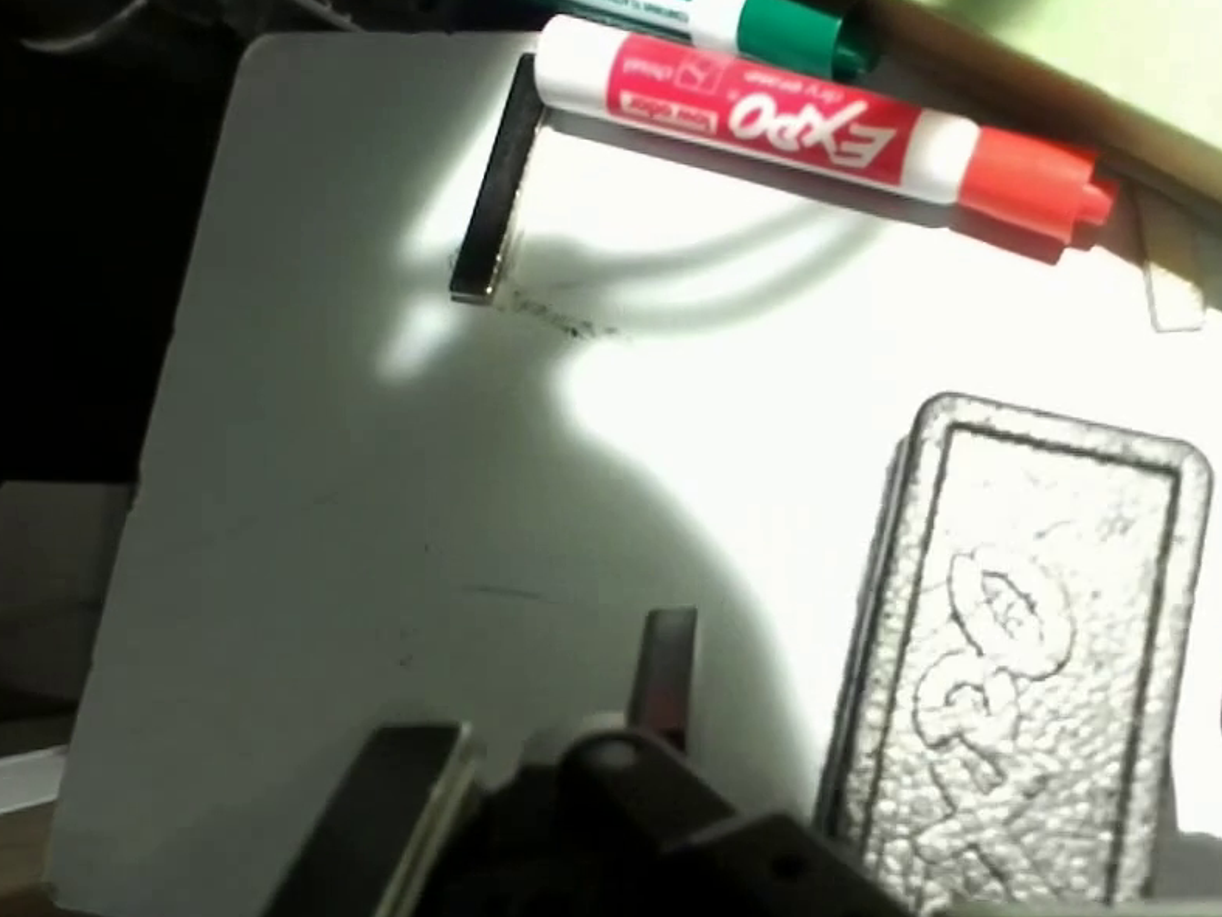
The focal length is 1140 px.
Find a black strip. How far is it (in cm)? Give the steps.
Position in the image: (497, 183)
Opposite edges: (468, 302), (534, 58)
Span in pixels = sqrt((534 - 468)^2 + (302 - 58)^2) = 253 px
Actual span ≈ 5.3 cm
Distance from the camera = focal length * actual span / span in pixels = 1140 * 5.3 / 253 = 23.9 cm
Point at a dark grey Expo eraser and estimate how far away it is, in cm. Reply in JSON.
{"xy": [1038, 650], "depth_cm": 20.5}
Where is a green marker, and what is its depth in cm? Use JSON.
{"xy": [790, 30], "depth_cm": 21.9}
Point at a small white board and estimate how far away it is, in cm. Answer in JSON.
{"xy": [323, 526], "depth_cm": 23.3}
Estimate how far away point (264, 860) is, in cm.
21.7
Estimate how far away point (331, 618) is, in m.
0.23
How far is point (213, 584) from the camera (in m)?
0.23
